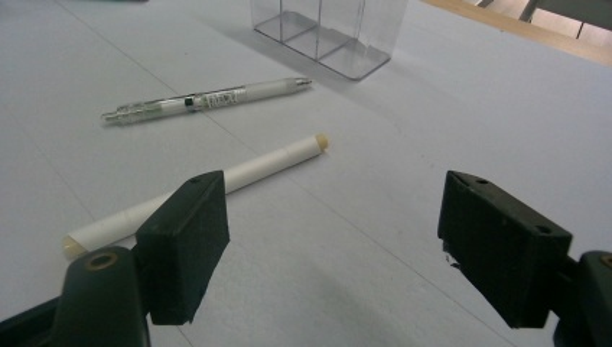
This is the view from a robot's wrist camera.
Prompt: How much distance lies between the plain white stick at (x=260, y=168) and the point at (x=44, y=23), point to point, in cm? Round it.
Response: 28 centimeters

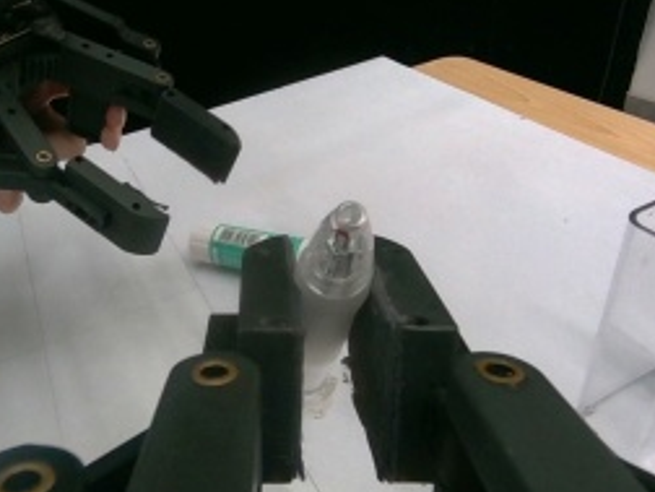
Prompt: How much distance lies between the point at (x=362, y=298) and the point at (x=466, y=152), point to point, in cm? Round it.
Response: 36 centimeters

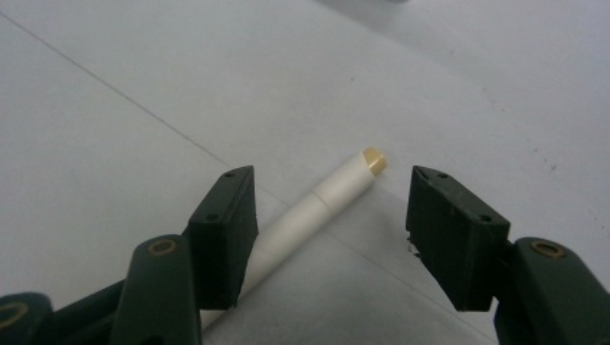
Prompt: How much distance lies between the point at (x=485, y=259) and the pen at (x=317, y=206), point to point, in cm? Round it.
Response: 6 centimeters

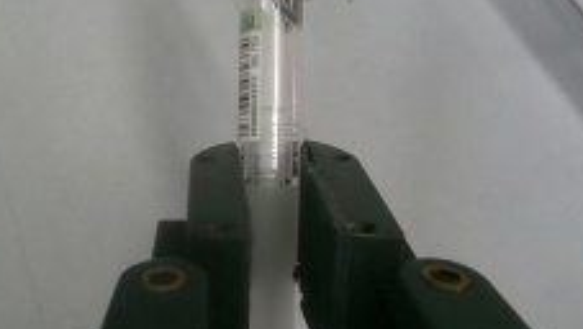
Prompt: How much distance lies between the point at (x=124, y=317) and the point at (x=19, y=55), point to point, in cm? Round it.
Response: 15 centimeters

